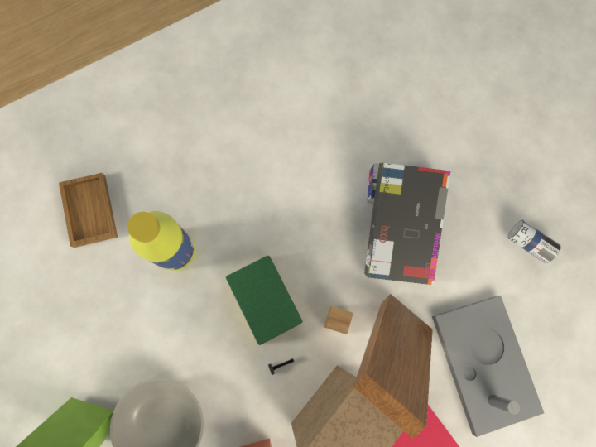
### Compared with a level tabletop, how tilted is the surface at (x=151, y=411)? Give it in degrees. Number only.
0

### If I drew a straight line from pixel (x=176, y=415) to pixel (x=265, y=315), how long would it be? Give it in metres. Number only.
0.170

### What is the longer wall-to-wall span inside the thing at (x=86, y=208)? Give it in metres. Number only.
0.079

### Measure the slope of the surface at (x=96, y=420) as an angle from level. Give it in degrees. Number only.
73

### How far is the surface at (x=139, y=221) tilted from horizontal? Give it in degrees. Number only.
0

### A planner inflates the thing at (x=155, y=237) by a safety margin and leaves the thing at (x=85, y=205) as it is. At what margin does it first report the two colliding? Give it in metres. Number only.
0.051

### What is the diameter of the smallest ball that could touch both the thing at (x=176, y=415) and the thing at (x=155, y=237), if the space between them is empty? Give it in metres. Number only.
0.136

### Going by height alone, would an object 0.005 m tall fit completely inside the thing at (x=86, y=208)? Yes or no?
Yes

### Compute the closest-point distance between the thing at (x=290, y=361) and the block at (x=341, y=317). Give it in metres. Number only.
0.057

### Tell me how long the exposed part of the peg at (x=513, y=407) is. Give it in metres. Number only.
0.054

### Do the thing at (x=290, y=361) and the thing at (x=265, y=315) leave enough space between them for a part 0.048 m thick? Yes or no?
No

